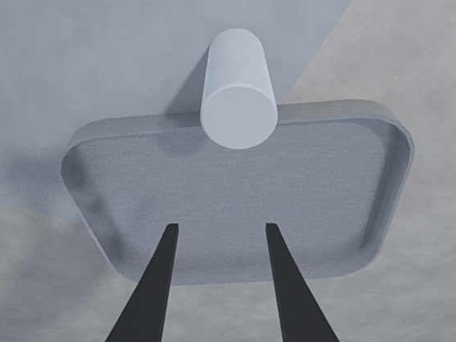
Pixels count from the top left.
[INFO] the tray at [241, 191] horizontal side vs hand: Right.
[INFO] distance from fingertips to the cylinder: 69 mm.
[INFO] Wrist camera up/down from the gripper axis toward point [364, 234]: Down.
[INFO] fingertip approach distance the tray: 167 mm.
